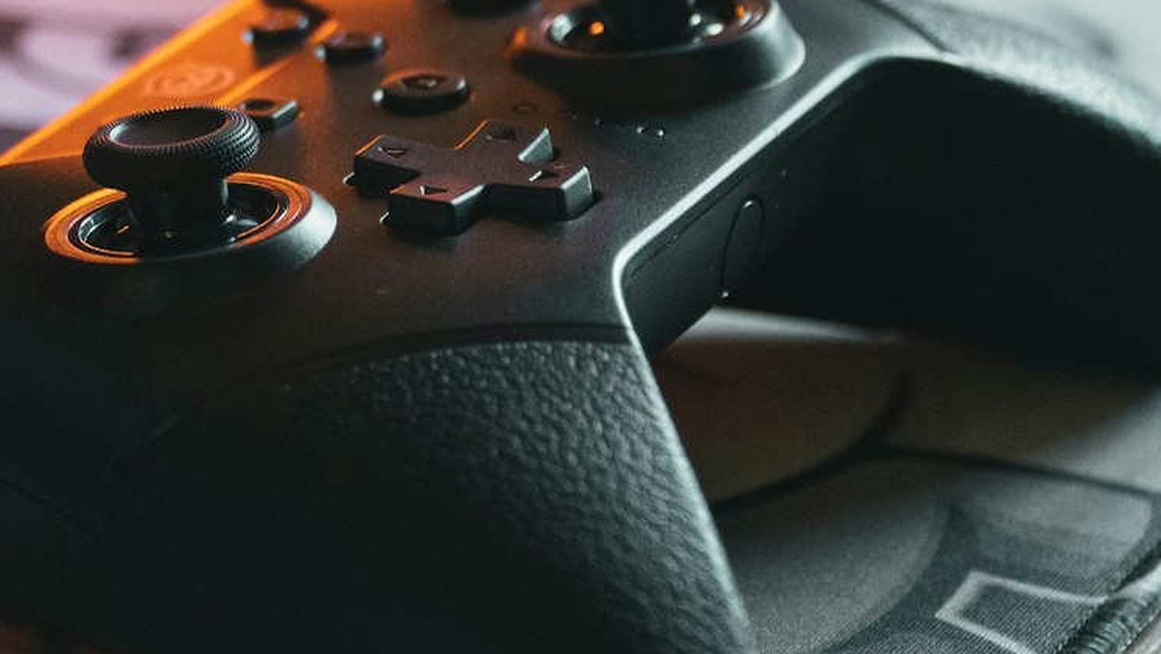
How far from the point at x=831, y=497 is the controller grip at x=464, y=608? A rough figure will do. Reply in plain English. Approximately 4 inches.
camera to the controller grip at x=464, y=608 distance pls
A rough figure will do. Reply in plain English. Its depth is about 14 inches.
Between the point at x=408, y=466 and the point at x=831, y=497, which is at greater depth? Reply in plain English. Probably the point at x=831, y=497.
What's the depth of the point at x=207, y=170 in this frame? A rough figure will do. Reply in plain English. That's 15 inches.
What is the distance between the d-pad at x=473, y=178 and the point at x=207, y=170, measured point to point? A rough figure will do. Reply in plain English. The distance is about 1 inch.
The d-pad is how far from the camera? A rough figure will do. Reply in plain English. 16 inches.
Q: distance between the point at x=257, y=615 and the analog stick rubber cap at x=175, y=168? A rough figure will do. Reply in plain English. I get 2 inches.
